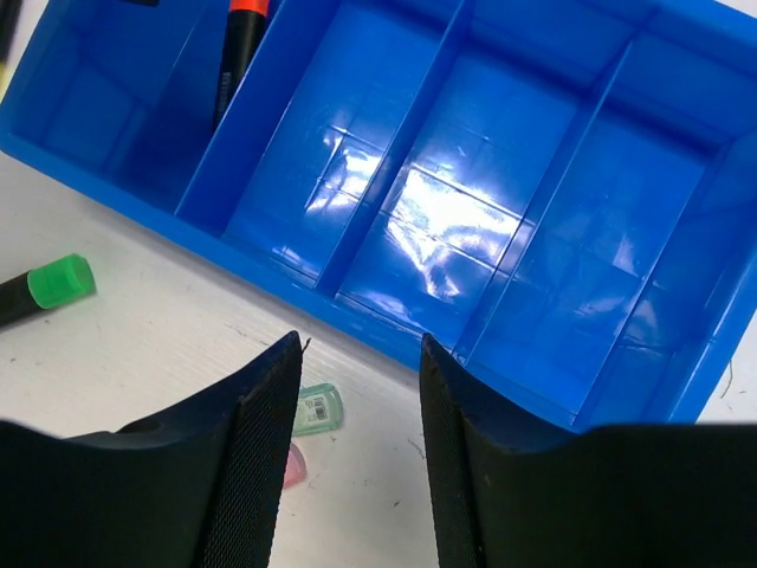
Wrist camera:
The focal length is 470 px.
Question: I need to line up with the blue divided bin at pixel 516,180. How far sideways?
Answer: Looks like 8.7cm to the right.

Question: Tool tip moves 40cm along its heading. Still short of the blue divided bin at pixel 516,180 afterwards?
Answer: no

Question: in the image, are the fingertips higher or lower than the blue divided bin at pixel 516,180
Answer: In the image, the fingertips appear lower than the blue divided bin at pixel 516,180.

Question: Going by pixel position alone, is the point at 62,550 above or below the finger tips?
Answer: In the picture, the point at 62,550 is below the finger tips.

